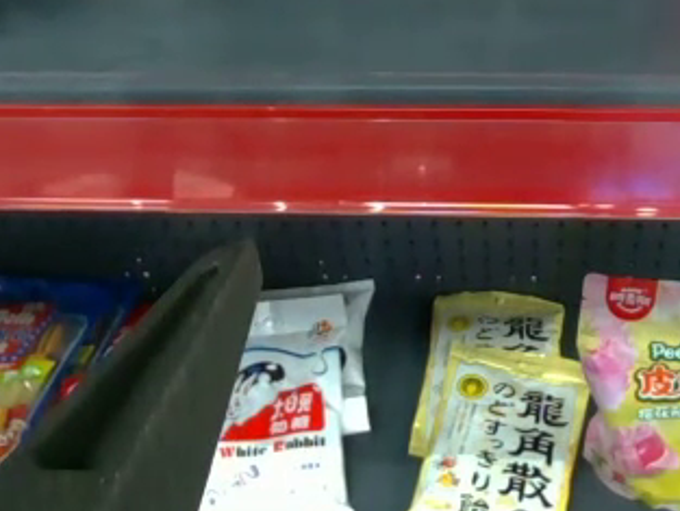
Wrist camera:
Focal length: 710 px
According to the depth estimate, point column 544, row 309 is 71.3 cm from the camera.
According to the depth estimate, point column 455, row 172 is 25.8 cm from the camera.
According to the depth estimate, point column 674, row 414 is 50.0 cm from the camera.
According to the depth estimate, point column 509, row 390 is 63.3 cm from the camera.
